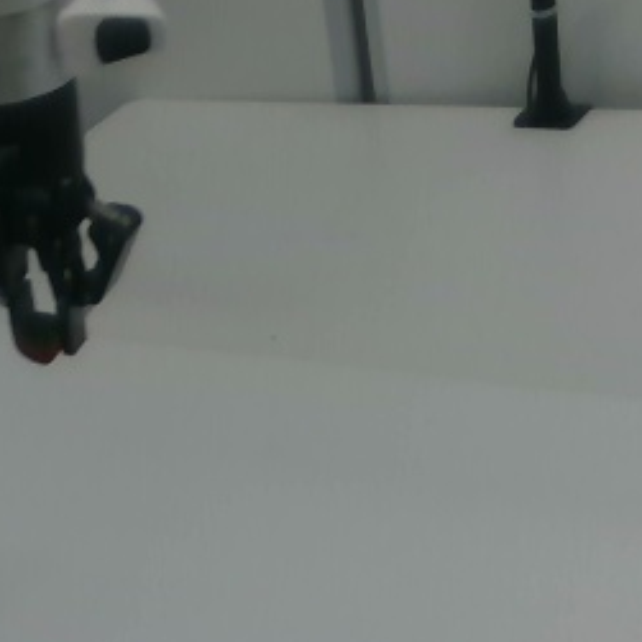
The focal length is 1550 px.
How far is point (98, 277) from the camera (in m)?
0.891
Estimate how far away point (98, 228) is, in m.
0.879
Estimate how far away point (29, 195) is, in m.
0.874
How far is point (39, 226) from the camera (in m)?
0.874
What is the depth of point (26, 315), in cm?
94.6
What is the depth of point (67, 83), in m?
0.844
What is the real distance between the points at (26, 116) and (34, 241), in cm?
8.8
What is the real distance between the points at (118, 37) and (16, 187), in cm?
9.8
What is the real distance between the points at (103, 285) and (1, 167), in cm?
9.6
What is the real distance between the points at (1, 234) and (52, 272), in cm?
3.6
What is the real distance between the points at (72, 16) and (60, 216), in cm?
12.0
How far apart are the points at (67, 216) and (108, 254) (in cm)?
3.1
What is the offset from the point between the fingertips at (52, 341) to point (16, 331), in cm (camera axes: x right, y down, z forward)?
-2.1, -0.6, -1.0
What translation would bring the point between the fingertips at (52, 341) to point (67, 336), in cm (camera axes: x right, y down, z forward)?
1.2, -0.2, -2.3
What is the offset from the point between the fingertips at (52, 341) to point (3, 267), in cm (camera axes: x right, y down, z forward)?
-2.3, -4.1, -4.6
